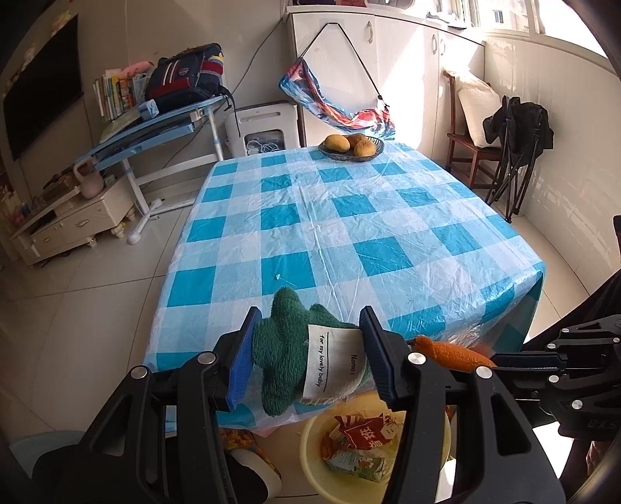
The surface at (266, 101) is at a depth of 45.1 inches.
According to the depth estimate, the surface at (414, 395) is 2.4 inches from the camera.
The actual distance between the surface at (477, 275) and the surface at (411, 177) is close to 9.6 inches.
